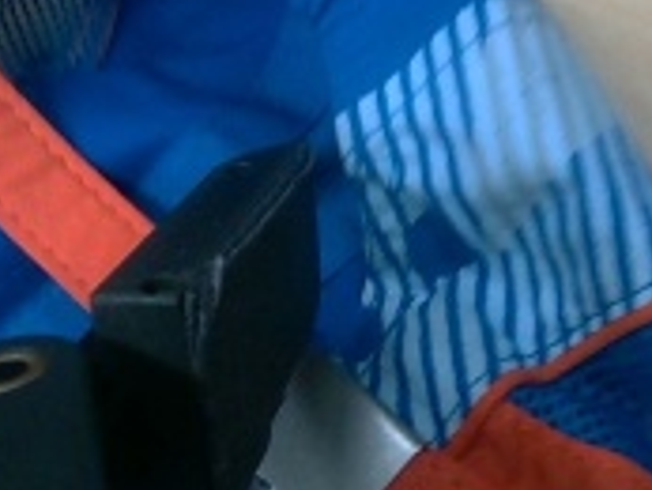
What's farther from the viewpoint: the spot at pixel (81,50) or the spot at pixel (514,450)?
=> spot at pixel (81,50)
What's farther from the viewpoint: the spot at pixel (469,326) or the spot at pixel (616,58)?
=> spot at pixel (616,58)
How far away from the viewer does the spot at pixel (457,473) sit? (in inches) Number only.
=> 3.6
